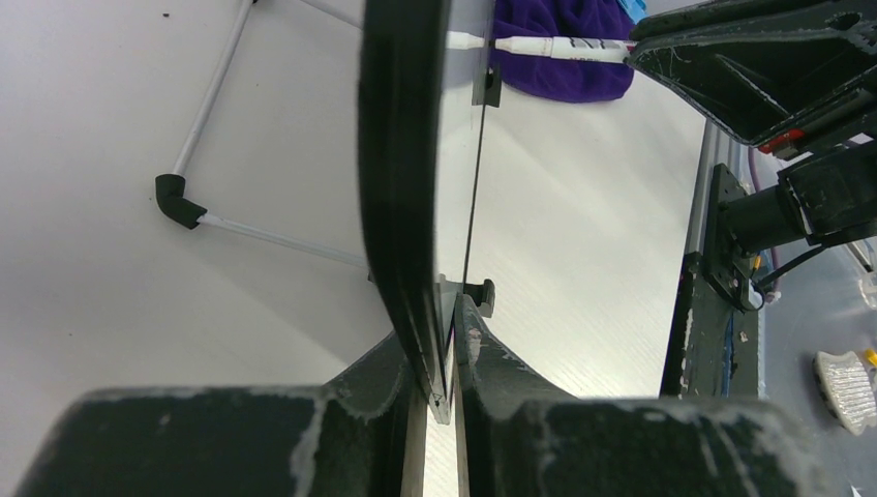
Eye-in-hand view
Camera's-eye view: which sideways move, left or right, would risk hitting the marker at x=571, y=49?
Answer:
Right
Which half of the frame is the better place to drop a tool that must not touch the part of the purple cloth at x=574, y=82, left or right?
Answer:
Left
